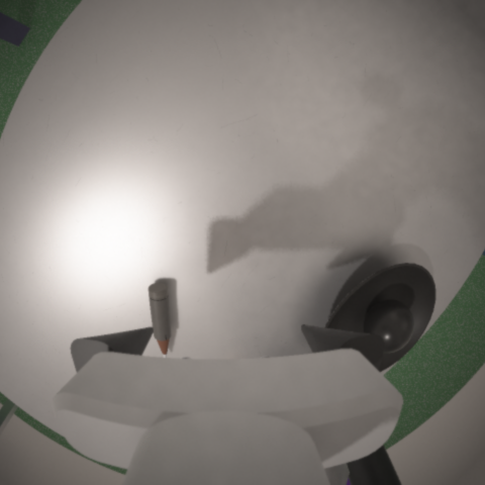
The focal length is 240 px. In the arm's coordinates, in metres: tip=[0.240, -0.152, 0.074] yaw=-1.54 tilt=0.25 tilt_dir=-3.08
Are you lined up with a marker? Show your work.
Marker: at (160, 314)
Spot straight below the gripper: (226, 288)
Error right in the image ~ -0.061 m
Error up in the image ~ -0.017 m
Image right, in the arm's axes = (cos(yaw), sin(yaw)) = (cos(-1.54), sin(-1.54)) = (0.031, -1.000)
Image up, in the arm's axes = (-sin(yaw), cos(yaw)) = (1.000, 0.031)
Move = error right * image right + error up * image up = -0.061 * (0.031, -1.000) + (-0.017) * (1.000, 0.031) = (-0.019, 0.060) m
Target = tip + move = (0.240, -0.152) + (-0.019, 0.060) = (0.221, -0.092) m
Distance to move = sqrt((-0.019)**2 + 0.060**2) = 0.063 m
Lined up (within 0.02 m)? 0.063 >= 0.02, so no
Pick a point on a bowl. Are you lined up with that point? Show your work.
Bowl: at (387, 286)
Spot straight below the gripper: (226, 288)
Error right in the image ~ 0.174 m
Error up in the image ~ -0.007 m
Image right, in the arm's axes = (cos(yaw), sin(yaw)) = (cos(-1.54), sin(-1.54)) = (0.031, -1.000)
Image up, in the arm's axes = (-sin(yaw), cos(yaw)) = (1.000, 0.031)
Move = error right * image right + error up * image up = 0.174 * (0.031, -1.000) + (-0.007) * (1.000, 0.031) = (-0.002, -0.174) m
Target = tip + move = (0.240, -0.152) + (-0.002, -0.174) = (0.238, -0.326) m
Distance to move = sqrt((-0.002)**2 + (-0.174)**2) = 0.174 m
Lined up (within 0.02 m)? 0.174 >= 0.02, so no
